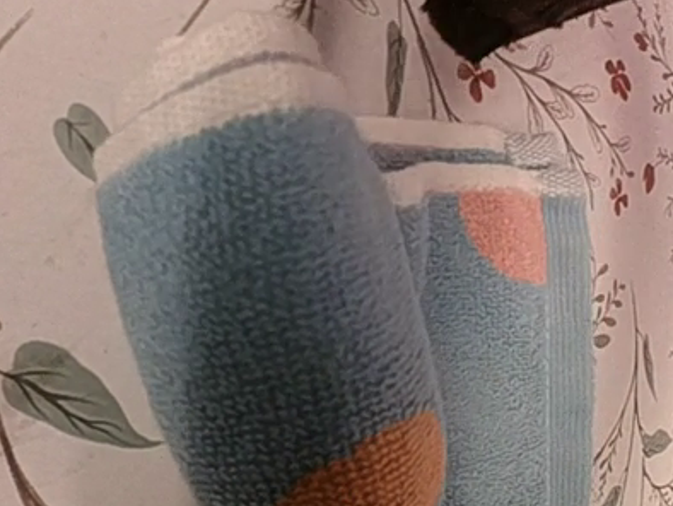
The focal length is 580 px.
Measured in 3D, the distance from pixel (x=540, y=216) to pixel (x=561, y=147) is 42 millimeters.
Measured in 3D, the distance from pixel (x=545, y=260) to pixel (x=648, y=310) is 91 millimeters.
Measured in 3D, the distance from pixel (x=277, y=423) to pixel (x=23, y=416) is 56 millimeters.
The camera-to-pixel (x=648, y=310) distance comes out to 197 millimeters.
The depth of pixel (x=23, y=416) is 91 millimeters.
